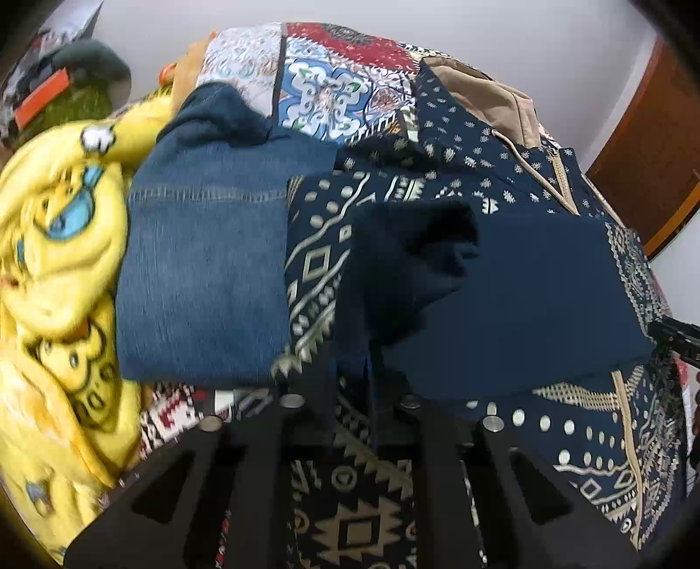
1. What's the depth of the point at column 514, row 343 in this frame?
Looks like 11.8 centimeters.
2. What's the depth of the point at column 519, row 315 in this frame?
Looks like 12.4 centimeters.
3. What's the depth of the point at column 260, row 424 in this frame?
Looks like 6.8 centimeters.
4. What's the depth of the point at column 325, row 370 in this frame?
Looks like 9.5 centimeters.
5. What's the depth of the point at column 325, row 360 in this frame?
Looks like 10.1 centimeters.
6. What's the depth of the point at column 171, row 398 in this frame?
Looks like 13.7 centimeters.
